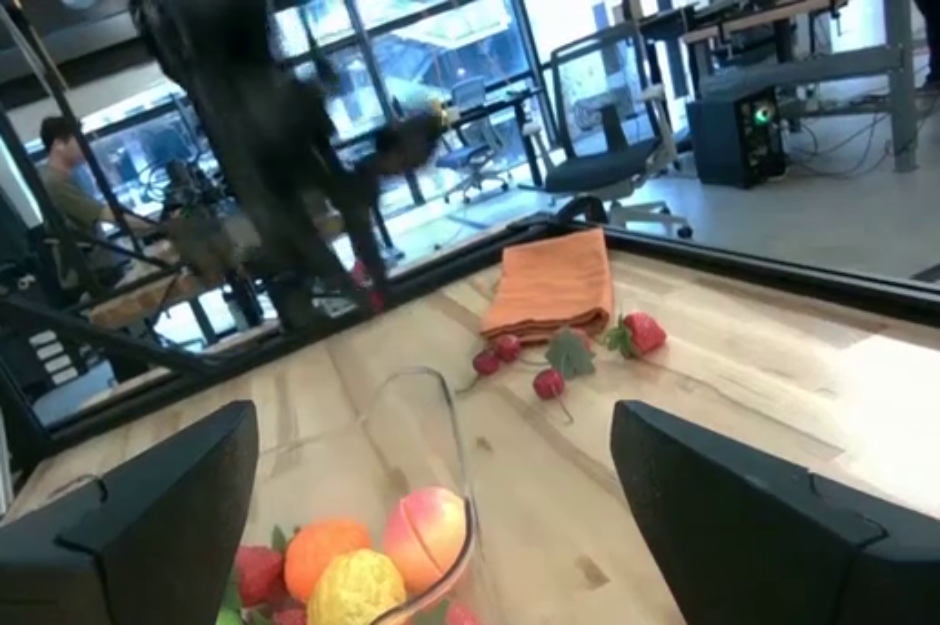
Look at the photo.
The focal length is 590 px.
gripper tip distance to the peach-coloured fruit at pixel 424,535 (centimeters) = 20.8
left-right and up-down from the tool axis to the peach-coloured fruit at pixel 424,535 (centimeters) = 0.4 right, then 14.8 down
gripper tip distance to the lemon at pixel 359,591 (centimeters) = 19.4
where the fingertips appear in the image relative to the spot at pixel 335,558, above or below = above
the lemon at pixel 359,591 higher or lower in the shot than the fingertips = lower
